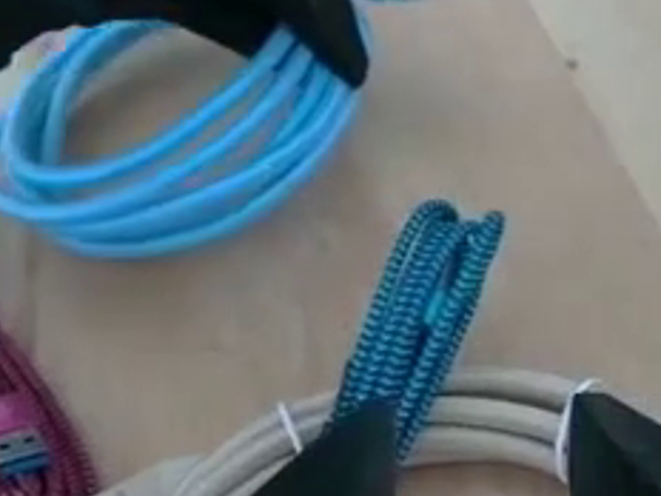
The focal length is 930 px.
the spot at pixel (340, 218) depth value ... 0.290 m
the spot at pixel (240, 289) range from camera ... 0.279 m
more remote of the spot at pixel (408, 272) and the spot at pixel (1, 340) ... the spot at pixel (1, 340)
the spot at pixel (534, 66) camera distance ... 0.317 m
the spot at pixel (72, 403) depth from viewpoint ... 0.264 m
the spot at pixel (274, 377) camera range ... 0.254 m
